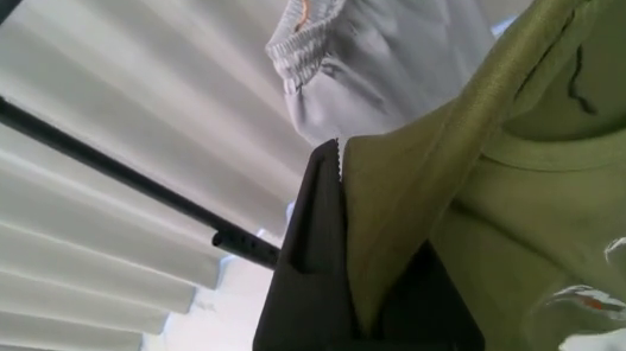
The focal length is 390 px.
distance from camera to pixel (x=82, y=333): 5 feet
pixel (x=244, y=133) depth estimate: 4 feet
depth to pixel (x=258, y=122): 4 feet
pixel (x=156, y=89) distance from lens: 3 feet
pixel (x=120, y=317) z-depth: 5 feet
